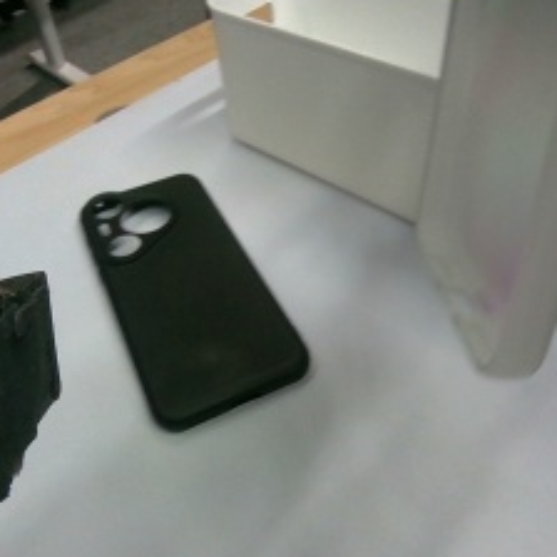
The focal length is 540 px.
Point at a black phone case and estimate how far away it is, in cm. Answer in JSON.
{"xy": [217, 351], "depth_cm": 25.5}
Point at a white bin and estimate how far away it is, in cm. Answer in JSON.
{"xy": [331, 68], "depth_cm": 28.2}
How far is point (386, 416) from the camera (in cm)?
24.2
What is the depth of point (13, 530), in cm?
21.2
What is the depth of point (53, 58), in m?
1.684
